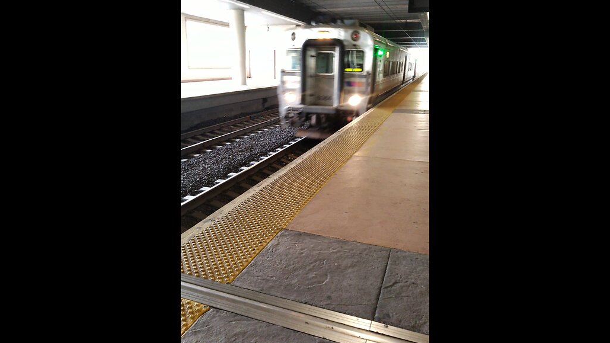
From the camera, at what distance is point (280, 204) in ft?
12.4

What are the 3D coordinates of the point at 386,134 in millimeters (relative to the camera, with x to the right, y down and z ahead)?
(1441, -658, 7413)

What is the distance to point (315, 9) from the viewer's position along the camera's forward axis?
19.8 metres

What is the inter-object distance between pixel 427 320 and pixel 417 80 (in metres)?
27.2

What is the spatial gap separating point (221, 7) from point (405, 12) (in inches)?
339

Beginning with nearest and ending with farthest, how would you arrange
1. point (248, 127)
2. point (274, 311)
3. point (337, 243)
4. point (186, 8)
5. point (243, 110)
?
point (274, 311)
point (337, 243)
point (248, 127)
point (243, 110)
point (186, 8)

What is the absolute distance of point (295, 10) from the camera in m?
17.8

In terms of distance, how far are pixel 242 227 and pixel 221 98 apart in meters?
9.42

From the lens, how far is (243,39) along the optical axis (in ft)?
52.9

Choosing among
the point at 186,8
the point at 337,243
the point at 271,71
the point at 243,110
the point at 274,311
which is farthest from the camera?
the point at 271,71

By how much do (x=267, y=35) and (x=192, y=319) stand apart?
69.9 ft

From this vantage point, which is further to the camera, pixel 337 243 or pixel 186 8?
pixel 186 8

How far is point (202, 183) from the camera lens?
582 cm

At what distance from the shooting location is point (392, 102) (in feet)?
41.7

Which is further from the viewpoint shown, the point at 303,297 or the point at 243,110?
the point at 243,110

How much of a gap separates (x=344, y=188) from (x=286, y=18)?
14.8 metres

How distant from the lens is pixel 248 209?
3.62 metres

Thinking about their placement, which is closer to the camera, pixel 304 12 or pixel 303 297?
pixel 303 297

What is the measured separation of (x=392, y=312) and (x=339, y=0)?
16674 millimetres

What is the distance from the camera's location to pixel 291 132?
400 inches

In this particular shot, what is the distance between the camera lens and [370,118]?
30.2 feet

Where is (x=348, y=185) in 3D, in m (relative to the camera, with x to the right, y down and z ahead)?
(0.46, 0.15, 4.42)

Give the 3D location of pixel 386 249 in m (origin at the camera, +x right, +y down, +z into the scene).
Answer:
(0.57, 0.55, 2.97)
